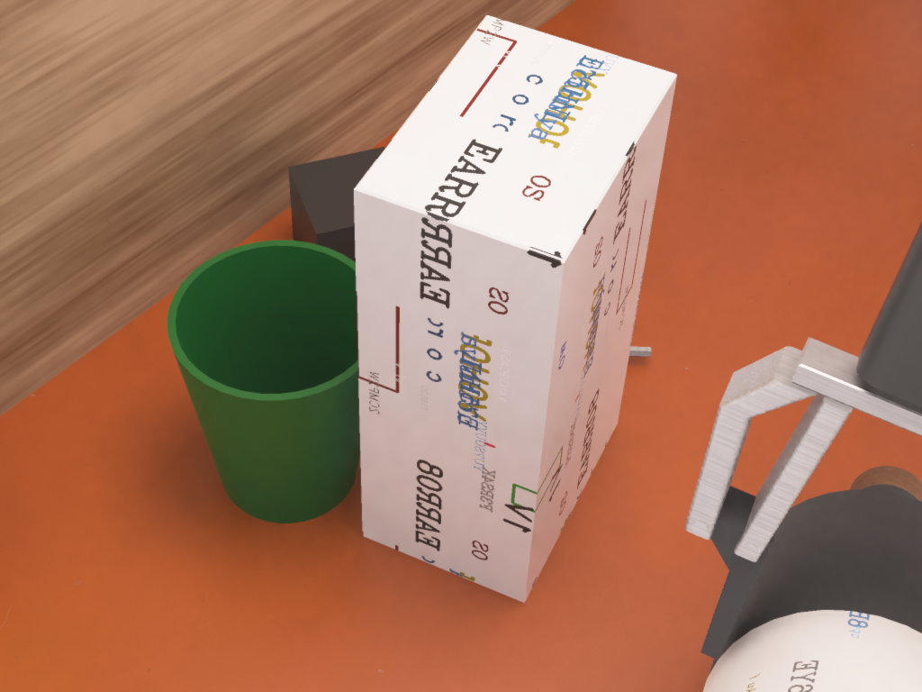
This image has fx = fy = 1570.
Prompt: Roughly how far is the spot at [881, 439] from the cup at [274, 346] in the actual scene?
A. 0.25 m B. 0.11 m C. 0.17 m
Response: A.

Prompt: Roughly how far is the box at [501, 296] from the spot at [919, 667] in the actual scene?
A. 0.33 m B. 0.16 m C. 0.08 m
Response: B.

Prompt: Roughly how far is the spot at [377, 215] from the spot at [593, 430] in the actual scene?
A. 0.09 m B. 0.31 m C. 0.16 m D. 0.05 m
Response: C.

